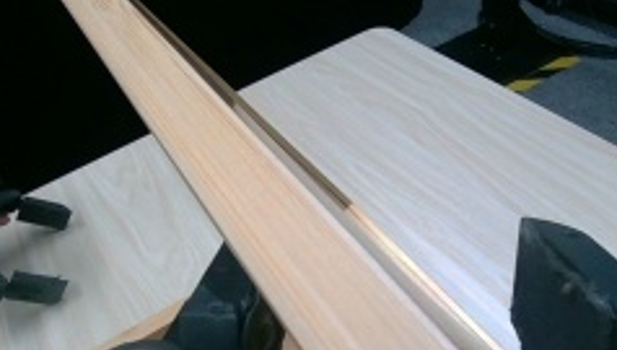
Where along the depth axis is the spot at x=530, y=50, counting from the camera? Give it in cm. 158.1 cm
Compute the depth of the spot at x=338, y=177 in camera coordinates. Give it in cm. 50.4 cm
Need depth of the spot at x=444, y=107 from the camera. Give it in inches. 21.6 in
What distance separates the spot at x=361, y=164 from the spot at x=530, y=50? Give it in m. 1.264 m
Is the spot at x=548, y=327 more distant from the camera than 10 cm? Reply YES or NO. NO
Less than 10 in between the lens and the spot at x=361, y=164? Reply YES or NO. NO
